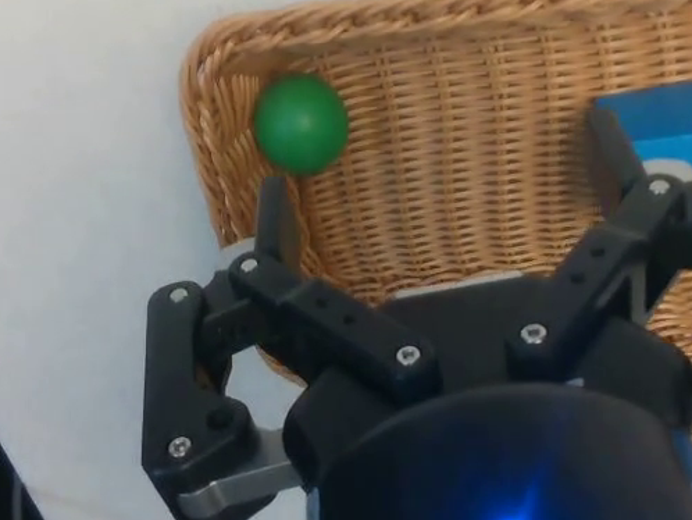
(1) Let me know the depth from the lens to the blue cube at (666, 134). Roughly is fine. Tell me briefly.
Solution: 0.35 m or so.
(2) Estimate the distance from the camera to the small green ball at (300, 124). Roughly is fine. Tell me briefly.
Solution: Close to 0.38 m.
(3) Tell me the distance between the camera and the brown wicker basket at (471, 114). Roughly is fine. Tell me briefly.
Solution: 0.40 m from the camera.
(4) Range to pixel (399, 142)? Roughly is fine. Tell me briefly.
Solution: About 0.41 m.
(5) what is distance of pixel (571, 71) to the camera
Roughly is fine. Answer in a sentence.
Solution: It's about 0.38 m away.
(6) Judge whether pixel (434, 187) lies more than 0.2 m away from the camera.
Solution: Yes.
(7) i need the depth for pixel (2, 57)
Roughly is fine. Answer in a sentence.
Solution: That's 0.42 m.
